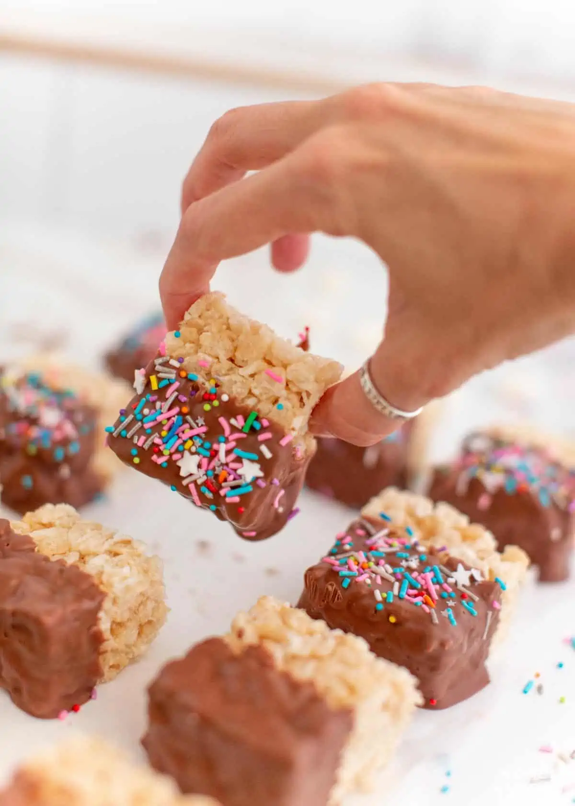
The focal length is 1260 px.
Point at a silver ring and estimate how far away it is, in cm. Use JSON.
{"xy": [381, 399], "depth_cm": 33.3}
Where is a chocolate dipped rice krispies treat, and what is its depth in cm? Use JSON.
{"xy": [225, 418], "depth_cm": 35.7}
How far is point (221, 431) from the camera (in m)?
0.355
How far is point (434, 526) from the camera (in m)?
0.410
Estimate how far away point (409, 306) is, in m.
0.316
